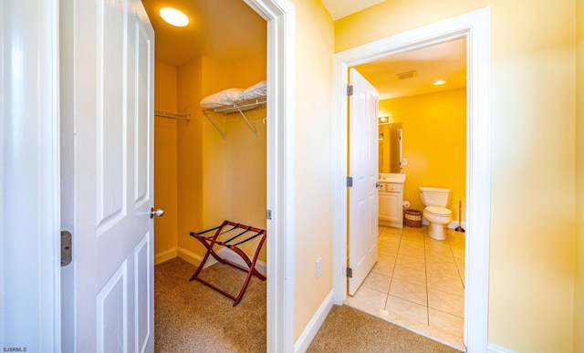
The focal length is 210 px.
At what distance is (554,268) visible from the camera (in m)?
1.08

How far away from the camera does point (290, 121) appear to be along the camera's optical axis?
44.1 inches

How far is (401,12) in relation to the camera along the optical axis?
56.8 inches

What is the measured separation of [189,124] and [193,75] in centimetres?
54

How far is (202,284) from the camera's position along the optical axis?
200 centimetres

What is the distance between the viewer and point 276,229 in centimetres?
112

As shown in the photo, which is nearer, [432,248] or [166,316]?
[166,316]

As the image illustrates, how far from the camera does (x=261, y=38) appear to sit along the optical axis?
1.92 meters

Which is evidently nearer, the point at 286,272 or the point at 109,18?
the point at 109,18

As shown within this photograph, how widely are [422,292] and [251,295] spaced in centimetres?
156

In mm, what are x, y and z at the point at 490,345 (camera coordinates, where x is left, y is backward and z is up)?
(-1177, -1216, -1001)

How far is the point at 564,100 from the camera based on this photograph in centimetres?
105

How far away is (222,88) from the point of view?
2.42 metres

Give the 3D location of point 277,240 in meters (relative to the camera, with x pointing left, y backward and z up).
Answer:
(0.08, -1.12, -0.35)

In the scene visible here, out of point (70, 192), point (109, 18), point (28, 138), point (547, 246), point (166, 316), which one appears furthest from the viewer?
point (166, 316)

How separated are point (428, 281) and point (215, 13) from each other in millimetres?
3063

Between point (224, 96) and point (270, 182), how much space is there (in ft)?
4.09

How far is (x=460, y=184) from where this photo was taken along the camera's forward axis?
3.46m

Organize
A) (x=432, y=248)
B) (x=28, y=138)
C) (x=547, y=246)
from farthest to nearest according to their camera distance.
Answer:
1. (x=432, y=248)
2. (x=547, y=246)
3. (x=28, y=138)

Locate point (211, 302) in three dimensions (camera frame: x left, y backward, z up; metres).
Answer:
(0.69, -1.74, -1.07)

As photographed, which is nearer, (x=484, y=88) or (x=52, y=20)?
(x=52, y=20)

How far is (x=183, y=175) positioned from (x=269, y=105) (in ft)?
5.78

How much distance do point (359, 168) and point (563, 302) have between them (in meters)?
1.34
